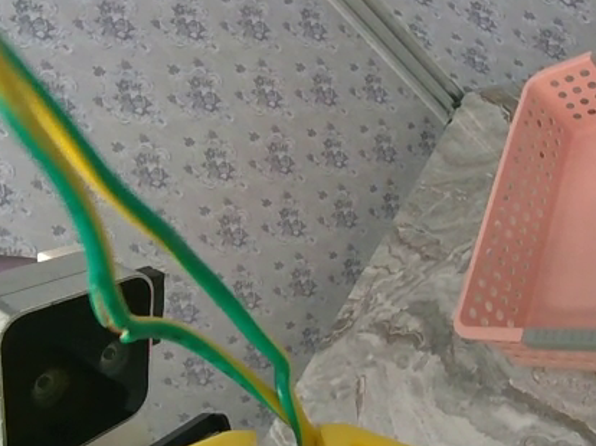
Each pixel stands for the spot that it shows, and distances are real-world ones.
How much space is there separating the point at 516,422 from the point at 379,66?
1.744 feet

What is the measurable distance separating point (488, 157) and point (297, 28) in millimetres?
299

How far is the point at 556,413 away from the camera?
1.445 ft

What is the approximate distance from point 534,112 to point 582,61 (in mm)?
61

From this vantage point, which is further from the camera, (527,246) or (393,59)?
(393,59)

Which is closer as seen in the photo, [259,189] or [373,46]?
[259,189]

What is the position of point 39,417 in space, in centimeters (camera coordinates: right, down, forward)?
(-5.7, 4.3, 12.1)

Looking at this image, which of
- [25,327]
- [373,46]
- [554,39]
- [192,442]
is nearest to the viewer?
[25,327]

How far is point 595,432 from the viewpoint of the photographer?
41.1 cm

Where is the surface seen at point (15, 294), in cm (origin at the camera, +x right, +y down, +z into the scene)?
(-6.1, 1.5, 11.9)

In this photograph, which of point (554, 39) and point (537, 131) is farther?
point (554, 39)

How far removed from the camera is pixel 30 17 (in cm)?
59.6

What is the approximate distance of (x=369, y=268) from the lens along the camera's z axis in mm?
737

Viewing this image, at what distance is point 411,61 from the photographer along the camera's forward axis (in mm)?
819

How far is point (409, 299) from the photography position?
0.645m

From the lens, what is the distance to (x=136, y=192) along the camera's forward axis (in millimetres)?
660

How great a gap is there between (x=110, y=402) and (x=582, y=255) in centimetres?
47.5

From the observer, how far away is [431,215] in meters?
0.708

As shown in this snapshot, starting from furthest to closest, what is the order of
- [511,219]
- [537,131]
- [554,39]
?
[554,39] → [537,131] → [511,219]

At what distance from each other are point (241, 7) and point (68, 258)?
63.4cm

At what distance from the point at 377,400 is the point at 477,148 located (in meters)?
0.340

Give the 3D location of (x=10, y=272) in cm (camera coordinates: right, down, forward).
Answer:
(-6.7, 1.2, 12.9)

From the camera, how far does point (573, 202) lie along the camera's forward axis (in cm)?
54.7
